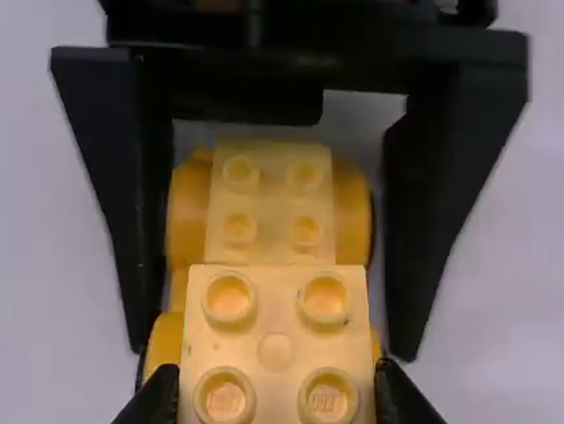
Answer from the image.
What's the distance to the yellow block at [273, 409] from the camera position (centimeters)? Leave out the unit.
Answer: 8.6
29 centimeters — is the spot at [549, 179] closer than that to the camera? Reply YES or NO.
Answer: YES
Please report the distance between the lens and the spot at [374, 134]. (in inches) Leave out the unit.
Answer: 7.9
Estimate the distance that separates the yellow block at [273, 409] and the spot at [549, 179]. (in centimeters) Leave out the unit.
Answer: 15.4
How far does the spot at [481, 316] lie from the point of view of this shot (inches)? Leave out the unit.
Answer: 6.6
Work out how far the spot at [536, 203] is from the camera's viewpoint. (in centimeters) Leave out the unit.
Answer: 19.0
